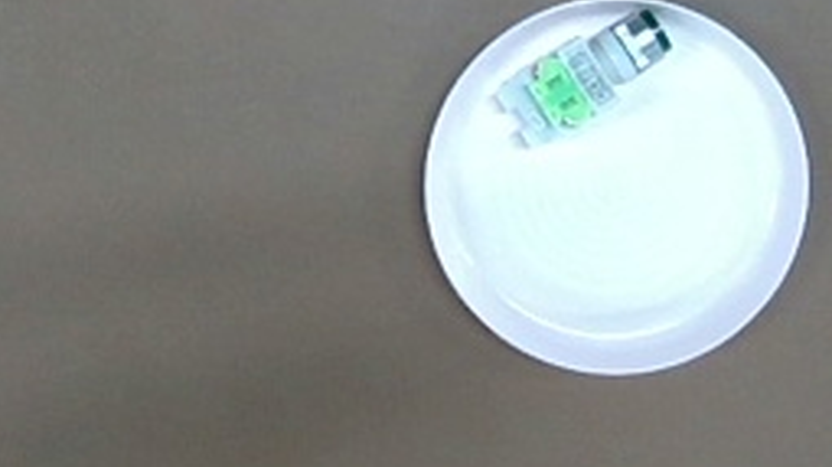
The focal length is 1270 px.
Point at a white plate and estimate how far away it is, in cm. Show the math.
Position in the image: (621, 246)
Edge pixels: (425, 186), (807, 186)
Span in pixels = 807 − 425 = 382 px
Real span ≈ 18.4 cm
Depth = focal length × real span ÷ span in pixels = 1270 × 18.4 ÷ 382 = 61.2 cm
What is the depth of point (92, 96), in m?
0.641
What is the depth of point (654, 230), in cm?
62.5
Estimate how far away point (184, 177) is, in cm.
64.1
